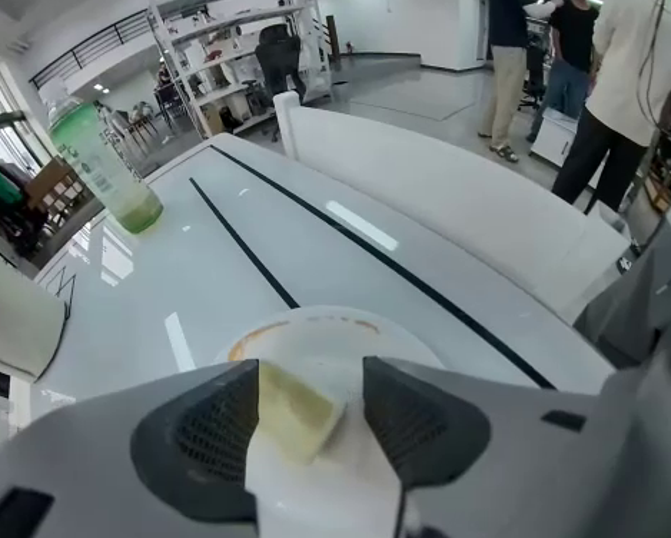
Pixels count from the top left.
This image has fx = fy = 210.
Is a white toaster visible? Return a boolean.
False
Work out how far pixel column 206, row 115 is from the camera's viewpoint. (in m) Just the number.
1.9
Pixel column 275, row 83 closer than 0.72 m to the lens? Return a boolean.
False
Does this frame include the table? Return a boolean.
True
